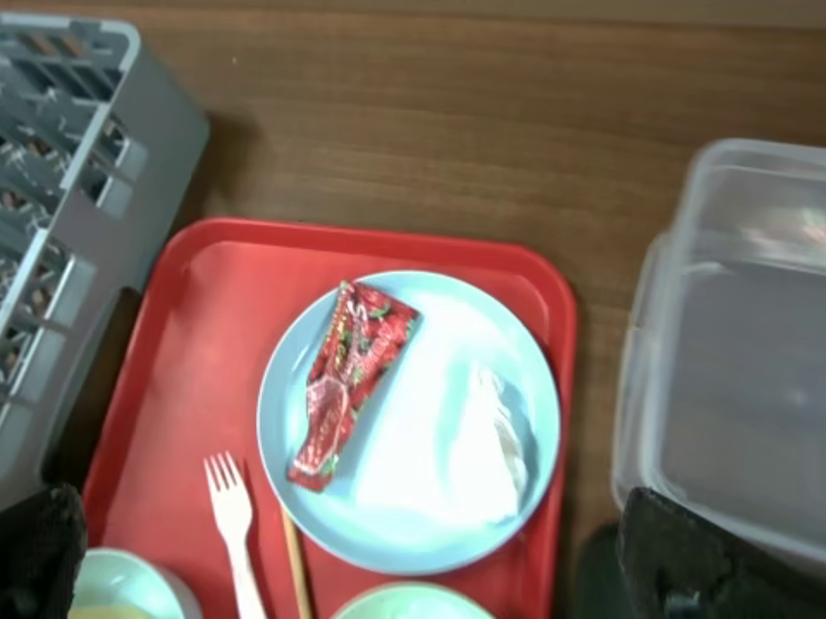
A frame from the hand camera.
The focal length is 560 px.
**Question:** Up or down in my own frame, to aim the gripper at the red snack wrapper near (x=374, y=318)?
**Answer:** down

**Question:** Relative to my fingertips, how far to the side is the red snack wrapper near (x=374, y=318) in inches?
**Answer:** 0.5 to the right

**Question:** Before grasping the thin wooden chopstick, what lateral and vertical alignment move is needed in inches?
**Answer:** 1.6 to the left and 7.8 down

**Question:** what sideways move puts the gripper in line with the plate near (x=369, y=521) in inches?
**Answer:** 0.4 to the right

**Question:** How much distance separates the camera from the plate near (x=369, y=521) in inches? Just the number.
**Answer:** 13.4

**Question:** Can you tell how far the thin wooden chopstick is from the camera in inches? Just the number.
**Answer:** 13.8

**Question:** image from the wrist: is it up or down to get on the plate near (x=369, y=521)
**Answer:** down

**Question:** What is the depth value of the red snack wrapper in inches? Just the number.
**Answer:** 14.6

